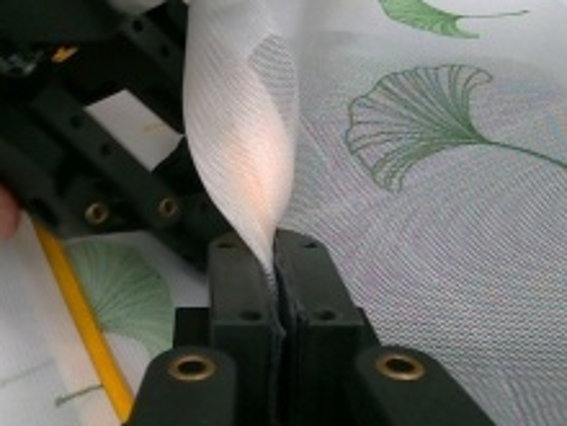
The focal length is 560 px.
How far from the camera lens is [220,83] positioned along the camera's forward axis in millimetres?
140

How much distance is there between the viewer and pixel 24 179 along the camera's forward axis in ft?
0.433

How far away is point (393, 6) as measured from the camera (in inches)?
11.22

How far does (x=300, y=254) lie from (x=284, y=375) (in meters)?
0.025

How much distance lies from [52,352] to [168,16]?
10.8 cm

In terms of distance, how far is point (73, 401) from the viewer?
15.6 centimetres

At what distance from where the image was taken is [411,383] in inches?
2.70

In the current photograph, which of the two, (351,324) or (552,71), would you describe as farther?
(552,71)

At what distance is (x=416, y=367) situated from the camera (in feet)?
0.236

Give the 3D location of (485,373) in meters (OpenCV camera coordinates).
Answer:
(0.066, 0.053, 0.191)

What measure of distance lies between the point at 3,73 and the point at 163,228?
5.9cm

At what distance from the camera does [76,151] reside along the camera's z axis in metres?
0.134

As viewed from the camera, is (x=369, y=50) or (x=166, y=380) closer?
(x=166, y=380)

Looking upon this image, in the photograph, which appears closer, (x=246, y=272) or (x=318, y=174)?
(x=246, y=272)

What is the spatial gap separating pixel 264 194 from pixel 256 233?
1.4 centimetres

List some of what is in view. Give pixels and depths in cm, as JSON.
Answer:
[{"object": "cloth", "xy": [238, 122], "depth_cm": 13.5}]

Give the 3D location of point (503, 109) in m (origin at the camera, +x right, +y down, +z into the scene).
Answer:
(0.096, -0.045, 0.262)

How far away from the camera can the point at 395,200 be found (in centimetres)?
22.2
